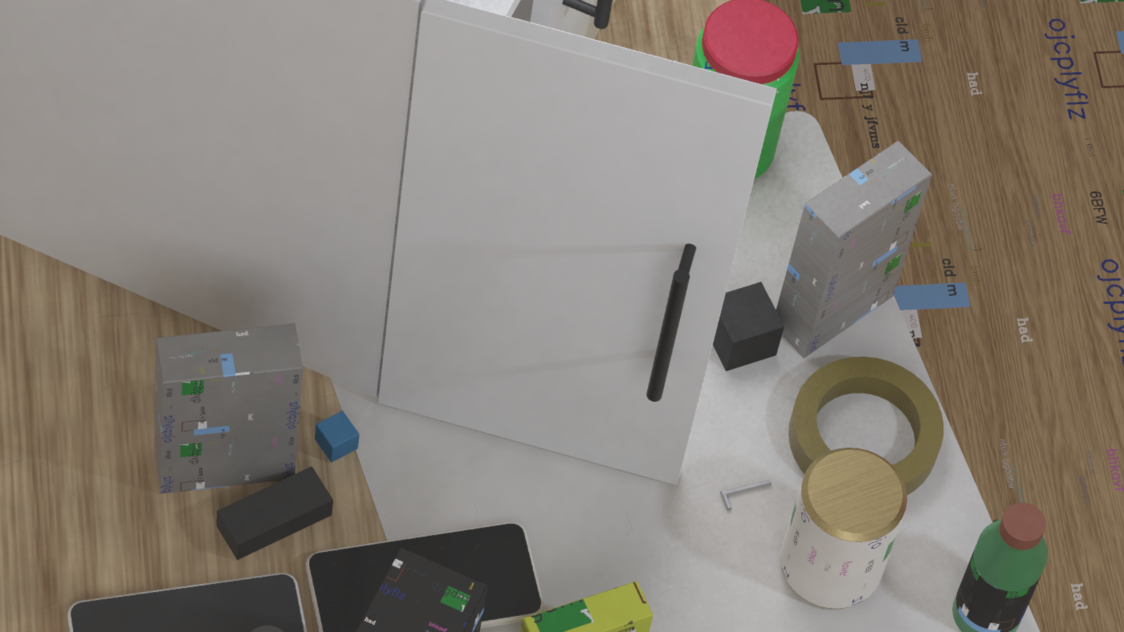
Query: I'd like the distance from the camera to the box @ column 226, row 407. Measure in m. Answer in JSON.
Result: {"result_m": 2.66}
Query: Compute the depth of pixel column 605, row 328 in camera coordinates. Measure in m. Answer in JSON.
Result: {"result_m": 2.64}
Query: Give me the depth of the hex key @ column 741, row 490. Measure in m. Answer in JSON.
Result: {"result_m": 2.79}
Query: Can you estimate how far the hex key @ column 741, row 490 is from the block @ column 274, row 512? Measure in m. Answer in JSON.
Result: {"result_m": 0.34}
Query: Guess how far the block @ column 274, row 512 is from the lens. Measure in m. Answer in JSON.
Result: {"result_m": 2.73}
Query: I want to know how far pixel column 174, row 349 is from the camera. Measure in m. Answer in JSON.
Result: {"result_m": 2.63}
